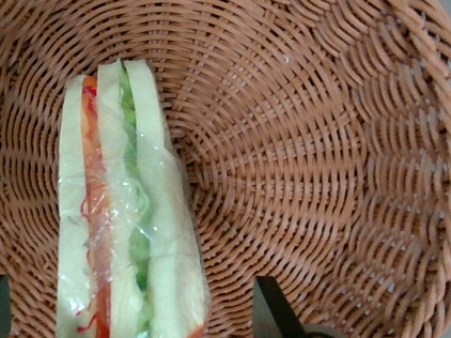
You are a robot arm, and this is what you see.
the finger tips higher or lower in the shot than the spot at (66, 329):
higher
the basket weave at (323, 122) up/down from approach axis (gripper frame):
5.7 centimeters up
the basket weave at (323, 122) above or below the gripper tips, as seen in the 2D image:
above
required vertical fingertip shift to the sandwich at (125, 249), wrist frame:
1.6 centimeters up
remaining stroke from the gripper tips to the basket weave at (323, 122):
6.1 centimeters
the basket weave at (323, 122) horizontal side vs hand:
right
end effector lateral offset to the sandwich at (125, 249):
0.3 centimeters left
